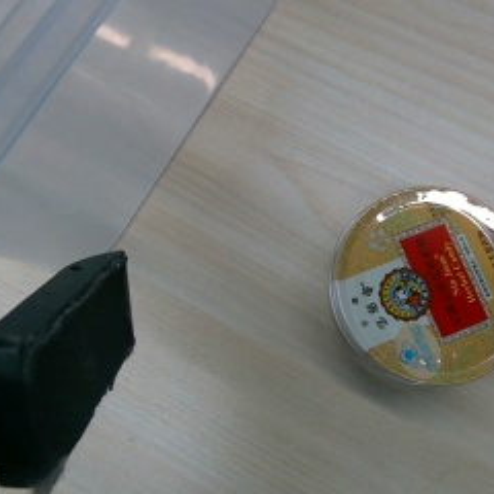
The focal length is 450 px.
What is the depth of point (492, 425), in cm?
16.9
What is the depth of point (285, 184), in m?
0.188
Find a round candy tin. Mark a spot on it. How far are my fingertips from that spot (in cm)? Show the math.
Where the fingertips would meet: pixel (312, 272), depth ≈ 11.2 cm
Round candy tin: pixel (427, 245), depth ≈ 15.9 cm
Ahead = object depth - fingertip depth = 15.9 - 11.2 = 4.7 cm
Right of the fingertips ≈ 4.5 cm
Down from the fingertips ≈ -0.7 cm
Distance = √(ahead² + right² + down²) = √(4.7² + 4.5² + (-0.7)²) = 6.5 cm
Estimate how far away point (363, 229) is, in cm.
16.0
